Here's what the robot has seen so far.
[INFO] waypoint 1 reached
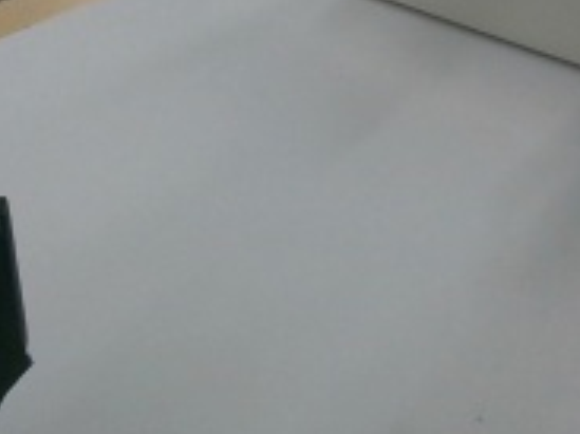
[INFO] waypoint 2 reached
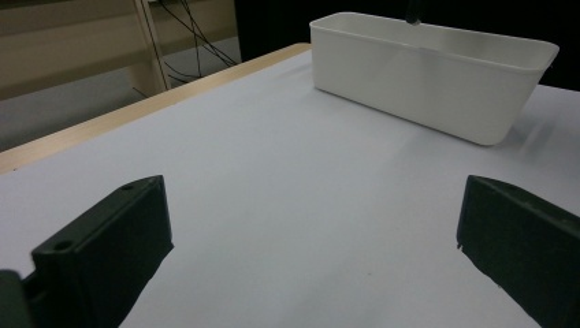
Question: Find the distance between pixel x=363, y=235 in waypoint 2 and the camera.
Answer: 24.8cm.

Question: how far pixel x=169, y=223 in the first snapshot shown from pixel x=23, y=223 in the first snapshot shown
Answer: 6.3cm.

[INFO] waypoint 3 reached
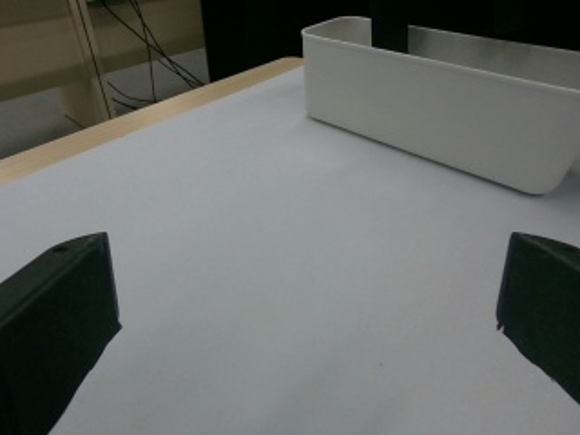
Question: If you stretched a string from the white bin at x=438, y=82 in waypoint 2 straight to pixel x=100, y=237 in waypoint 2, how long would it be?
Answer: 35.2cm.

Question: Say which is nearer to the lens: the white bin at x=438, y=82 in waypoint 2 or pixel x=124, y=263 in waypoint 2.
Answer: Pixel x=124, y=263 in waypoint 2.

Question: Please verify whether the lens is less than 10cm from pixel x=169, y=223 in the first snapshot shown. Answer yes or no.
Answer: No.

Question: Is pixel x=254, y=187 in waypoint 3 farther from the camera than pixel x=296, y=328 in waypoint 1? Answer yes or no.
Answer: Yes.

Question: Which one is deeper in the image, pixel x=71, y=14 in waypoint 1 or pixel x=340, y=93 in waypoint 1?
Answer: Pixel x=71, y=14 in waypoint 1.

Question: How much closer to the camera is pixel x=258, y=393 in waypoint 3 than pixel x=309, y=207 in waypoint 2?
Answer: 6.9cm.

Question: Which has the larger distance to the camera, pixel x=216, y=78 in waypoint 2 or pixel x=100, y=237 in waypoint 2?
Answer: Pixel x=216, y=78 in waypoint 2.

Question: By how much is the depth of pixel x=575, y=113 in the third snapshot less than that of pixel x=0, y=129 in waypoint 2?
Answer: 134.3cm.

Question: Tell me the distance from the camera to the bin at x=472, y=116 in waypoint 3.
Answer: 33.6cm.

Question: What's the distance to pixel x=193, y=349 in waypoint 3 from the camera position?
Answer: 22.6cm.

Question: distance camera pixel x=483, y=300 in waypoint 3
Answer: 25.9cm.

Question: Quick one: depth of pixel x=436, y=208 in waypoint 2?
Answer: 27.0cm.

